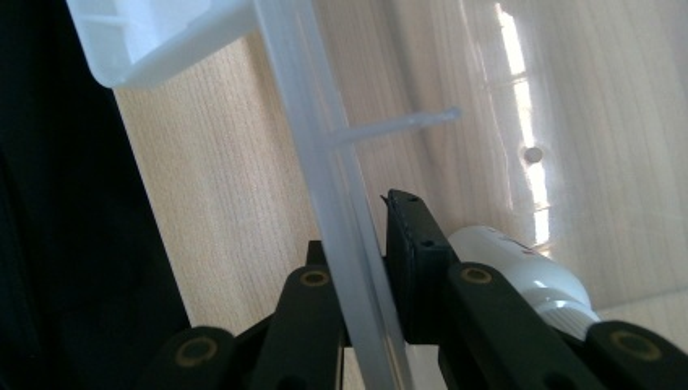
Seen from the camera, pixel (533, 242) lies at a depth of 15 centimetres.
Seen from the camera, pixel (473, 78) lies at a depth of 14 centimetres.
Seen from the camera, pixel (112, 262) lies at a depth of 18 centimetres.
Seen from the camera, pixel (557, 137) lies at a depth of 14 centimetres.
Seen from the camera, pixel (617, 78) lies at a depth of 14 centimetres.
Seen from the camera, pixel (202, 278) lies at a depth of 15 centimetres.
